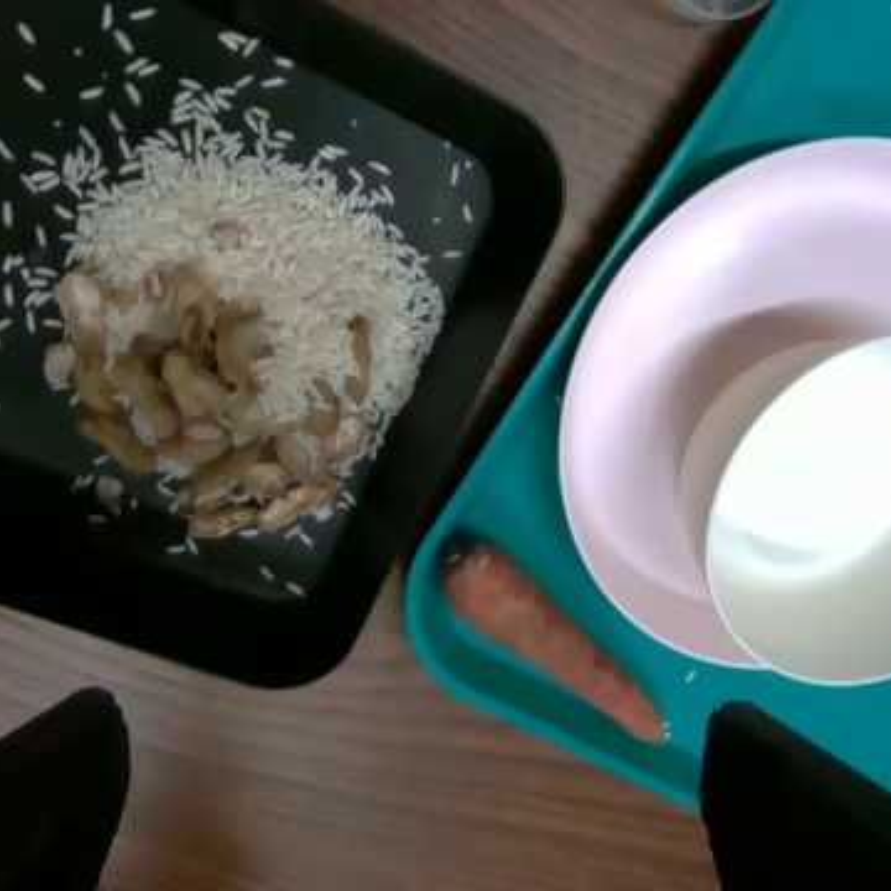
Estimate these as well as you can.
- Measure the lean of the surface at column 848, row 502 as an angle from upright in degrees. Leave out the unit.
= 84
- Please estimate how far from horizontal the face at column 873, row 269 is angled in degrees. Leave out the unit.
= 8
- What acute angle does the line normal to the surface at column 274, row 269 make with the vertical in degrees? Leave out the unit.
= 20
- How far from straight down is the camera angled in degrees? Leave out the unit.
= 20
